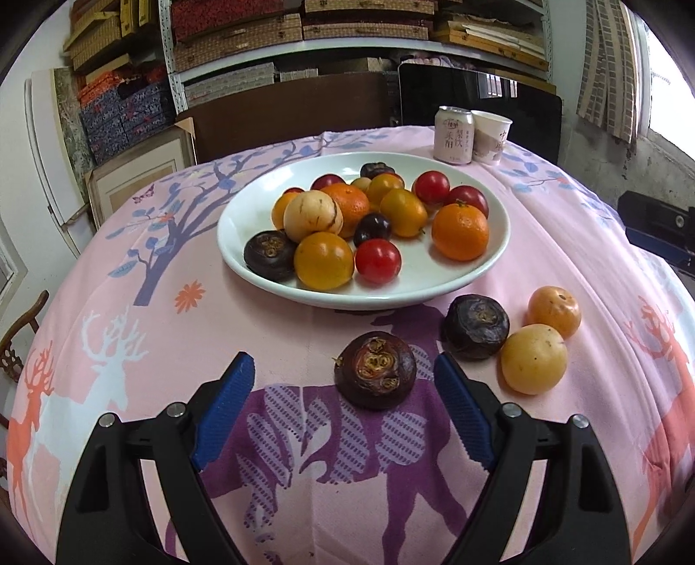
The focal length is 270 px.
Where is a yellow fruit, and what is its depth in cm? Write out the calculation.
Position in the image: (324, 261)
Edge pixels: (294, 266), (352, 256)
Size in pixels = √((352 - 294)² + (266 - 256)²) = 59 px
Real size ≈ 3.7 cm
Distance = focal length × real size / size in pixels = 270 × 3.7 / 59 = 16.9 cm
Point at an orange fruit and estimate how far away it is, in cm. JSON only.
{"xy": [459, 226], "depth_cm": 16.9}
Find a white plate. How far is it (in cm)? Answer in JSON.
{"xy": [428, 275], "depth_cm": 18.2}
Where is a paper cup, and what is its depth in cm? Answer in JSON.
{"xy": [491, 126], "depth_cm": 30.9}
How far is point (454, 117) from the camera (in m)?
0.31
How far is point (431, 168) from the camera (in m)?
0.28
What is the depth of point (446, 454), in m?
0.10
